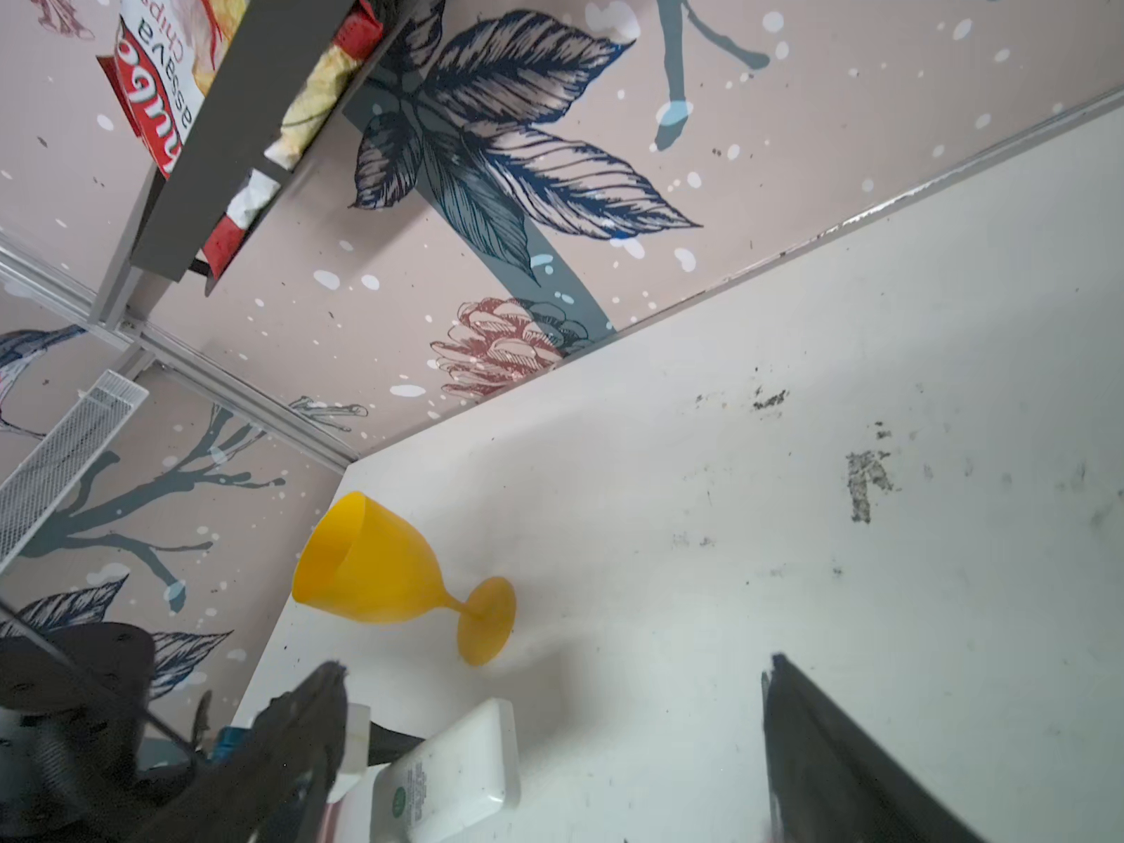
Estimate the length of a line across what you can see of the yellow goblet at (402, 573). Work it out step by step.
Real size ≈ 18.5 cm
Opposite edges: (309, 540), (515, 615)
Apparent size = √((515 - 309)² + (615 - 540)²) = 219 px
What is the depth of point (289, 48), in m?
0.259
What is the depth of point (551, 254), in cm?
52.9
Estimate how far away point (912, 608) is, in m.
0.245
